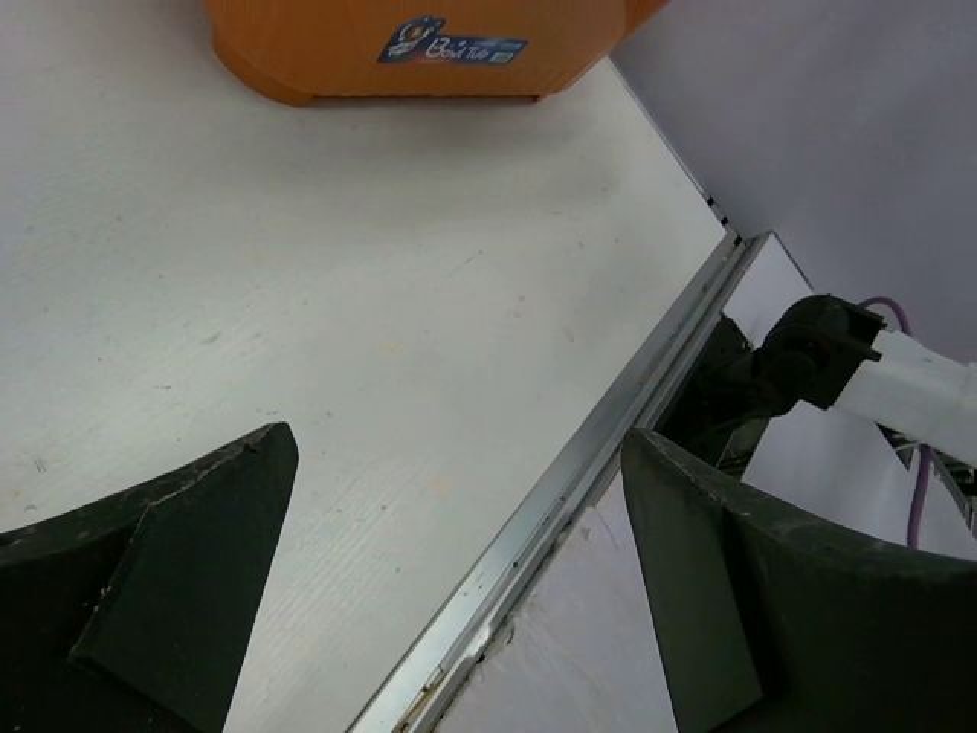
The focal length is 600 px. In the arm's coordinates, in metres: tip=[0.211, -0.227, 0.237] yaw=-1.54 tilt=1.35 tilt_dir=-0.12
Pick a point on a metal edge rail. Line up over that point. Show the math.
Metal edge rail: pixel (415, 695)
Going straight down, the gripper lands at: (242, 544)
Error right in the picture ≈ 0.110 m
Error up in the picture ≈ -0.075 m
Picture right, in the arm's axes = (cos(yaw), sin(yaw)) = (cos(-1.54), sin(-1.54)) = (0.031, -1.000)
Picture up, in the arm's axes = (-sin(yaw), cos(yaw)) = (1.000, 0.031)
Move = error right * picture right + error up * picture up = 0.110 * (0.031, -1.000) + (-0.075) * (1.000, 0.031) = (-0.072, -0.112) m
Goal = tip + move = (0.211, -0.227) + (-0.072, -0.112) = (0.139, -0.339) m
Distance to move = sqrt((-0.072)^2 + (-0.112)^2) = 0.133 m
Already lined up (within 0.02 m)? 0.133 >= 0.02, so no
